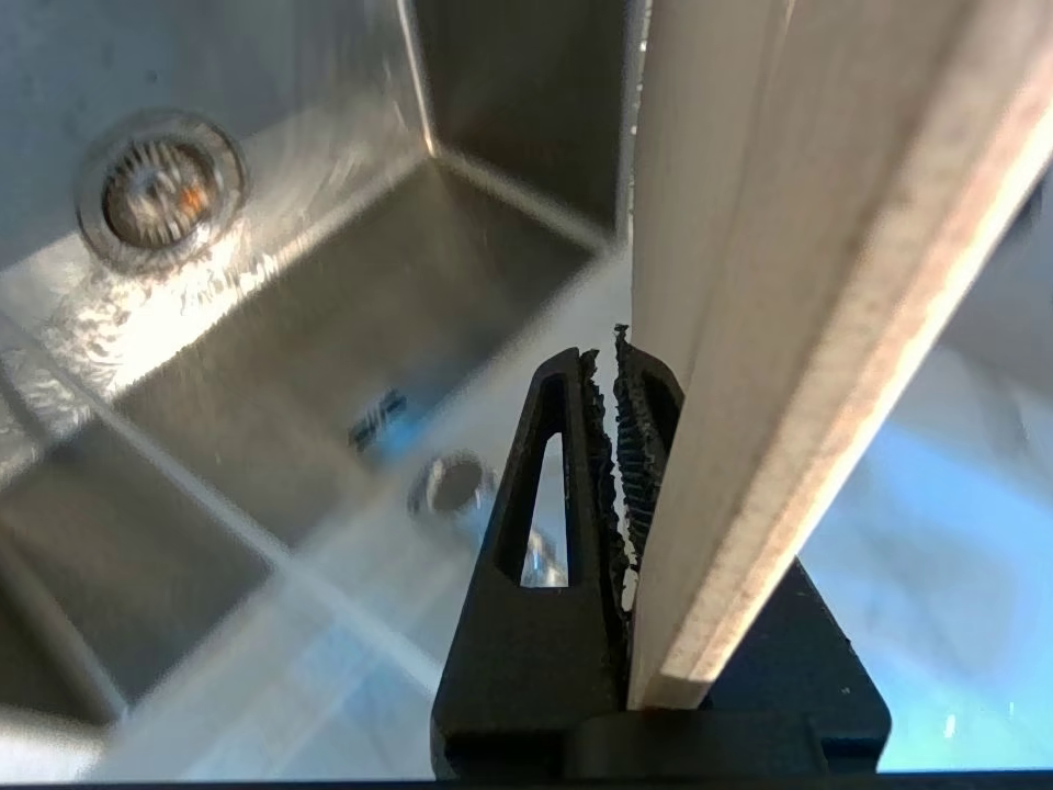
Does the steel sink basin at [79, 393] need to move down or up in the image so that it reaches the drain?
Up.
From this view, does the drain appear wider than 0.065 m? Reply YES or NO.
YES.
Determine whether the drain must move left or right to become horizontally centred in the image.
Right.
